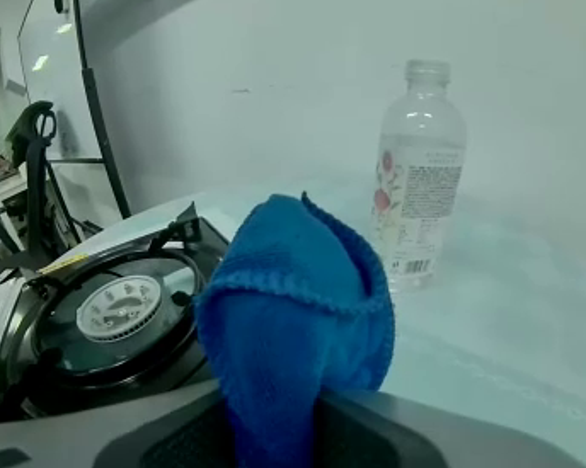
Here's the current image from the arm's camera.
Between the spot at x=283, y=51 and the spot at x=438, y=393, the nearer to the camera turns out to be the spot at x=438, y=393.
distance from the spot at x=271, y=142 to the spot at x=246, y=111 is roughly 13.2 cm
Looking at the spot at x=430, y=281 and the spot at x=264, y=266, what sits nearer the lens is the spot at x=264, y=266.
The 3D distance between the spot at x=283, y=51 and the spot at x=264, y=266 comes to 73.7 cm.
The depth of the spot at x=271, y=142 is 77.6 cm.
